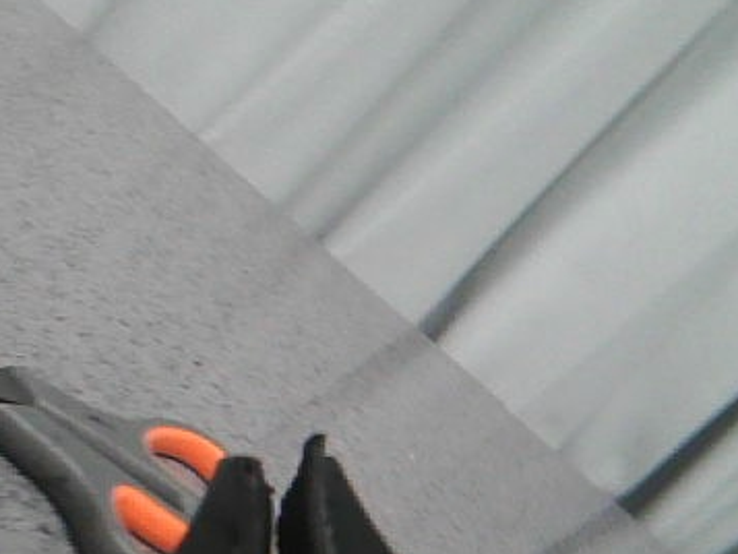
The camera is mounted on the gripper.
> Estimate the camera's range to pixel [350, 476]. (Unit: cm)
41.9 centimeters
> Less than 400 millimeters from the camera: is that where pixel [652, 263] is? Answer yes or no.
No
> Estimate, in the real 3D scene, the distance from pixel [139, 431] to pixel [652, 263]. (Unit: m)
0.472 meters
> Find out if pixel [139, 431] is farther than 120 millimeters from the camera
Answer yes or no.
Yes
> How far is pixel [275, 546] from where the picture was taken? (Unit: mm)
109 millimeters
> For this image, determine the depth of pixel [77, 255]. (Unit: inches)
14.3 inches
